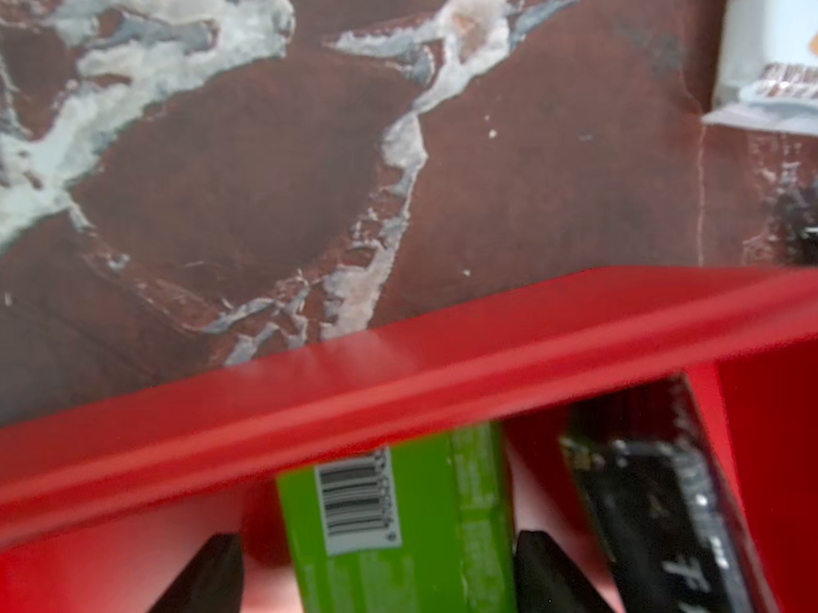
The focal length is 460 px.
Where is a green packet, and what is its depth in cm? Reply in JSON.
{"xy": [399, 516], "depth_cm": 8.2}
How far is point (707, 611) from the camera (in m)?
0.064
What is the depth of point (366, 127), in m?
0.102
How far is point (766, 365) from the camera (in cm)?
8.6
